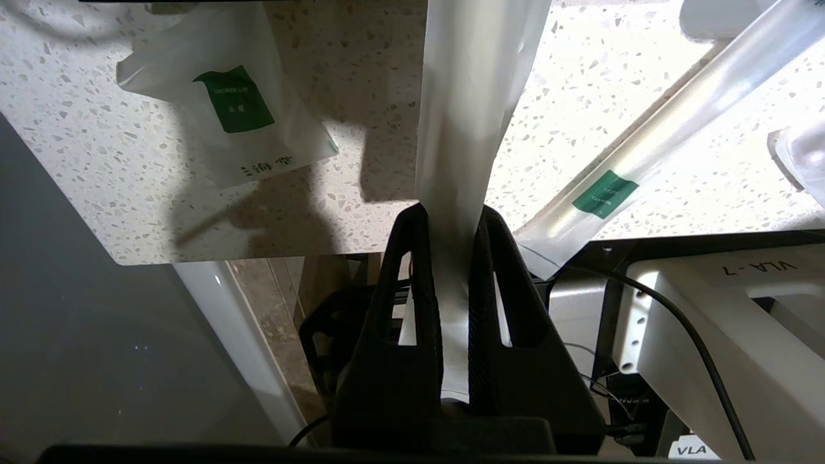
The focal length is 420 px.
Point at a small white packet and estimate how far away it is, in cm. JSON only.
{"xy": [204, 66], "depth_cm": 16.3}
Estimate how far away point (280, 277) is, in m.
0.74
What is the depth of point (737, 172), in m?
0.25
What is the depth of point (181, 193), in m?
0.24
